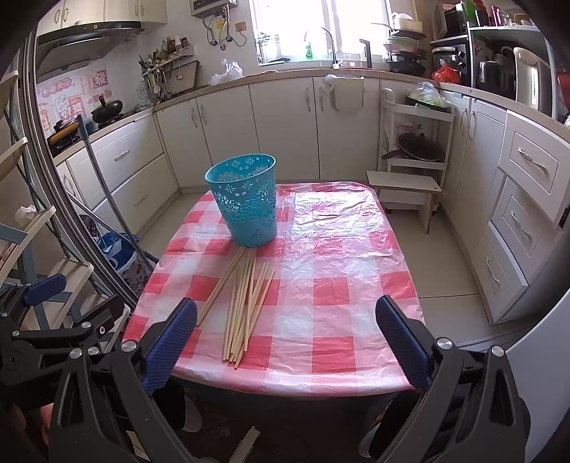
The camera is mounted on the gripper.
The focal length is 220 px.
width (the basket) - 110 millimetres
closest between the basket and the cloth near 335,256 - the basket
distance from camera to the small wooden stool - 955 millimetres
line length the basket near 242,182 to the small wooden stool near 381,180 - 827 millimetres
